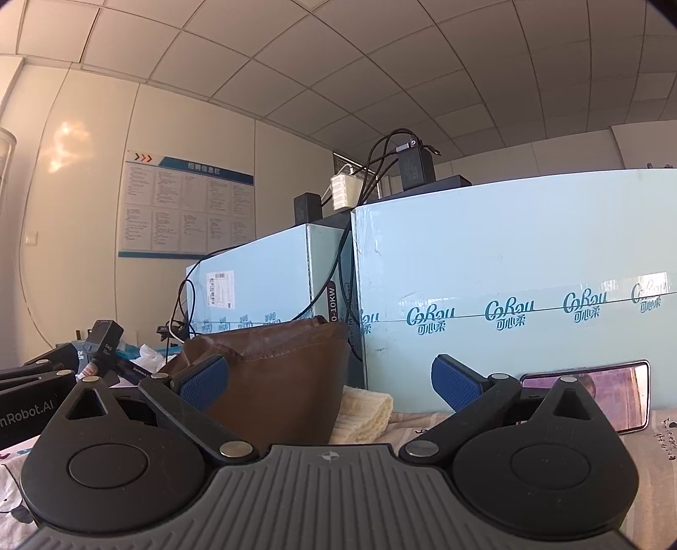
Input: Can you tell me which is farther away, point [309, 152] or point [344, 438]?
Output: point [309, 152]
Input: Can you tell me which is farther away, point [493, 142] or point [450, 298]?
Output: point [493, 142]
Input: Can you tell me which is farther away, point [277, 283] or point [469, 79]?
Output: point [469, 79]
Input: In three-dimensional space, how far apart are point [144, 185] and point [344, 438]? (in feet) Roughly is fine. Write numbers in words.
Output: seven feet
